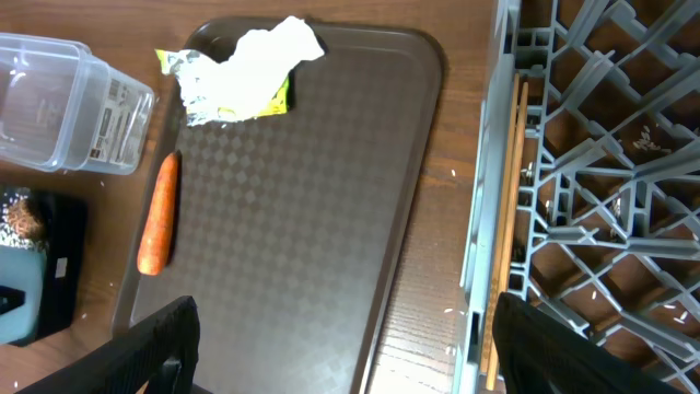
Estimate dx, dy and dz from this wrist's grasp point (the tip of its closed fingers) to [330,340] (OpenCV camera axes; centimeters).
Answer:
(-1.5, 10.3, 24.1)

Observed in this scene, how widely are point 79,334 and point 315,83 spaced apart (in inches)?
16.64

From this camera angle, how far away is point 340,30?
36.2 centimetres

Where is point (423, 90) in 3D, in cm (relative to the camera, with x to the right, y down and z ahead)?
(7.3, -9.9, 33.3)

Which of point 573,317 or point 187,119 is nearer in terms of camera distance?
point 573,317

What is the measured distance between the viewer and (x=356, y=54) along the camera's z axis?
358 millimetres

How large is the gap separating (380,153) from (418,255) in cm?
10.2

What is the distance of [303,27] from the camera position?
360 millimetres

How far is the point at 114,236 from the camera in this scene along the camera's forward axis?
43.6cm

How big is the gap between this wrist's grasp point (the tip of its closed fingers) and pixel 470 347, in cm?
15.3

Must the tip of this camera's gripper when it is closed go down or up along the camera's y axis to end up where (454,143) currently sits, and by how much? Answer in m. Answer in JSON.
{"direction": "up", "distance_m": 0.081}

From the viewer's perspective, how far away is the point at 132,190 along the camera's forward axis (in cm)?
43.5

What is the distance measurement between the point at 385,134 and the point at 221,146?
0.611 ft

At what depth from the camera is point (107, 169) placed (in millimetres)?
404

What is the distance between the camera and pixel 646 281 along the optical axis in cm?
26.5

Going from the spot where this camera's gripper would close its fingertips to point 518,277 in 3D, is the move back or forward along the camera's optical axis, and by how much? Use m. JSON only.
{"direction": "forward", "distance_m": 0.185}

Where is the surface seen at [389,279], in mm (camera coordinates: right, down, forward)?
(38, 75, 314)

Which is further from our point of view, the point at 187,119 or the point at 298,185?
the point at 187,119

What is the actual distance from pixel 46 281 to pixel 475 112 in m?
0.50

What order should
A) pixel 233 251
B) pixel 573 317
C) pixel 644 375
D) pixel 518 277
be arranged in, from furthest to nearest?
pixel 233 251
pixel 518 277
pixel 573 317
pixel 644 375

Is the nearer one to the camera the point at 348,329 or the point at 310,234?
the point at 348,329

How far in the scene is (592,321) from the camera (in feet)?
0.90

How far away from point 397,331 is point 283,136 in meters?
0.22

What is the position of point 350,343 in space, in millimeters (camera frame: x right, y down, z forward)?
(4, 137, 329)

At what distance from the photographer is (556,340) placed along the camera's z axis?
7.3cm

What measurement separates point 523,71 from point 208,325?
392 mm

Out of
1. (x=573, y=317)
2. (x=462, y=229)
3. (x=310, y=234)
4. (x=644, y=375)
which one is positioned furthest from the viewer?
(x=310, y=234)
